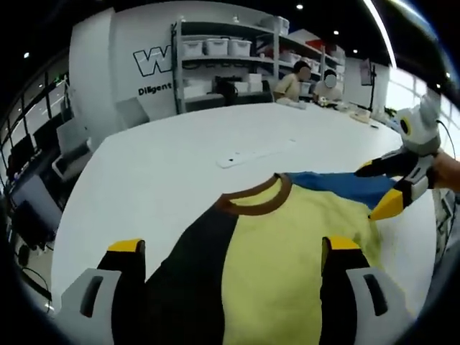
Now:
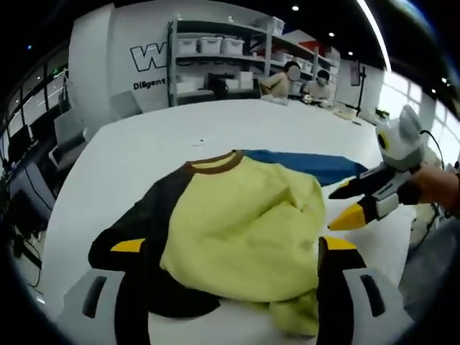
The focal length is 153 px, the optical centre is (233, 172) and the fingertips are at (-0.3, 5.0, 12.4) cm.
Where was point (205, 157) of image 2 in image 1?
[241, 182]
